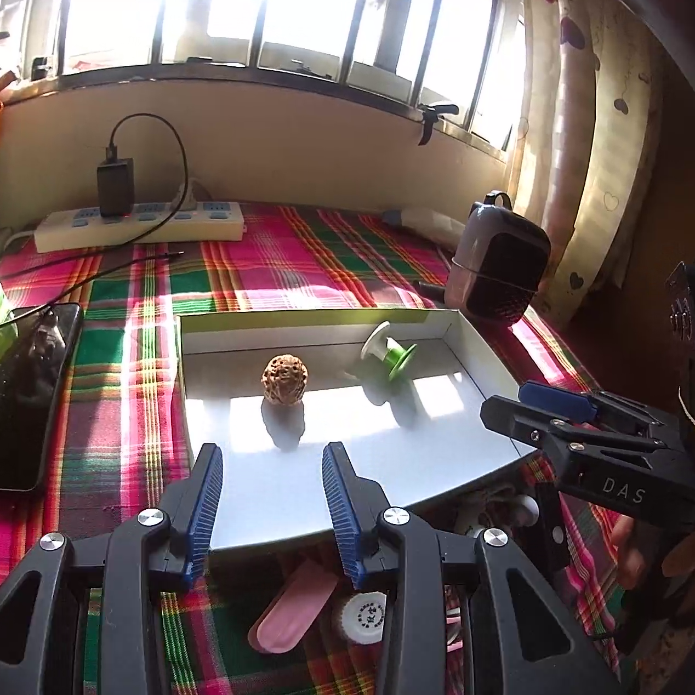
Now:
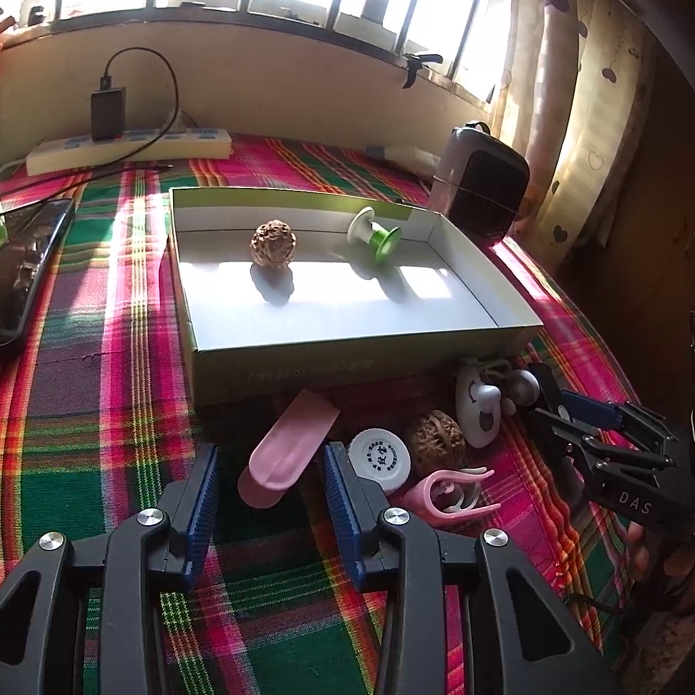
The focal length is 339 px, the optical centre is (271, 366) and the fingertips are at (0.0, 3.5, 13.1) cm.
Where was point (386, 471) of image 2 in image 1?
[373, 627]
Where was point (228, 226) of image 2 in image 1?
[241, 347]
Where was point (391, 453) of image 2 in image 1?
[380, 612]
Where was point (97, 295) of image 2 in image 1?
[111, 434]
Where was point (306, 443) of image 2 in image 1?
[306, 615]
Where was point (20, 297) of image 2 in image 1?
[37, 434]
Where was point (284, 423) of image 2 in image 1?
[287, 597]
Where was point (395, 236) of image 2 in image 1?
[411, 355]
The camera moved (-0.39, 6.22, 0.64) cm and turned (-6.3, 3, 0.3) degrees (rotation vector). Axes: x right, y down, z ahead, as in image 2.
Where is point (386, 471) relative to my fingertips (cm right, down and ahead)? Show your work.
Match in image 1: (373, 627)
Lens distortion: too large to triangulate
Depth by eye: about 11.8 cm
Right of the camera: about 4.3 cm
Down from the camera: about 4.0 cm
Offset = (right, down, depth) - fingertips = (4.3, 4.0, 11.8) - (0.0, 3.5, 13.1) = (4.3, 0.5, -1.3) cm
Would the fingertips close on that exact spot? maybe
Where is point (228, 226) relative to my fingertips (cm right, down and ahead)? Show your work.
Match in image 1: (241, 347)
Lens distortion: too large to triangulate
Depth by eye: about 22.8 cm
Right of the camera: about -3.1 cm
Down from the camera: about -10.1 cm
Offset = (right, down, depth) - fingertips = (-3.1, -10.1, 22.8) - (0.0, 3.5, 13.1) = (-3.1, -13.6, 9.7) cm
Would the fingertips close on that exact spot? no
